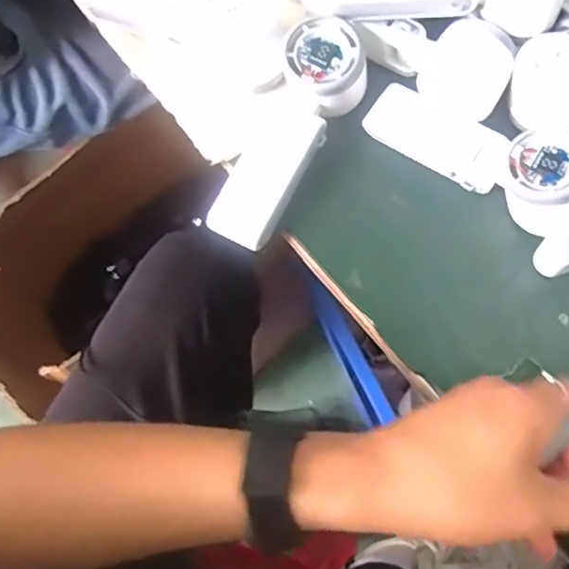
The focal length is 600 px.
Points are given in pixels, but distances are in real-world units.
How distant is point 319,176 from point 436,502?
24.8cm

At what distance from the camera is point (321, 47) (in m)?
0.407

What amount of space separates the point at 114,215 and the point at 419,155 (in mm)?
829

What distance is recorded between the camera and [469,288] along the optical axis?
39.7 cm

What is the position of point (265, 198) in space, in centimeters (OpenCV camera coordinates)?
(-1.2, -5.9, 41.1)

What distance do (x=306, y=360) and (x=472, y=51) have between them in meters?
0.784

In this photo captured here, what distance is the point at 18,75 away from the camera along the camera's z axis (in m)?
0.728

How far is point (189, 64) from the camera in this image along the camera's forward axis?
1.528 feet

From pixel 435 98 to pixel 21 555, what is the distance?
36.4cm

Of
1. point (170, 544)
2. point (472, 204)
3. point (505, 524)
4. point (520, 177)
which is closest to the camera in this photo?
point (505, 524)

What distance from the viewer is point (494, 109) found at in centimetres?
40.7

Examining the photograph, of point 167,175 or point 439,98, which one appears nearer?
point 439,98

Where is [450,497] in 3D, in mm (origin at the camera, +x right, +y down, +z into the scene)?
(76, 96, 275)

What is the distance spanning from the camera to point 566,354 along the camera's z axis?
14.89 inches

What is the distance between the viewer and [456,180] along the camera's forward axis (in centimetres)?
40.4

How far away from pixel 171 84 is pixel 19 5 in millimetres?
419

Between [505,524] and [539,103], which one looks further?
[539,103]

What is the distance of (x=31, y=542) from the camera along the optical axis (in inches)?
12.40

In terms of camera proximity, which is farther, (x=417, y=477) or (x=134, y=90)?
(x=134, y=90)

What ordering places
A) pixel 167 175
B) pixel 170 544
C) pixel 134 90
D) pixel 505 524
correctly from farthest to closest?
pixel 167 175 > pixel 134 90 > pixel 170 544 > pixel 505 524

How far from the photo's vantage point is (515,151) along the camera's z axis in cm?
36.7

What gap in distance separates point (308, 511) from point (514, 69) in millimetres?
315

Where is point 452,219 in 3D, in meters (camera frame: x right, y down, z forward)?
(0.119, -0.046, 0.409)
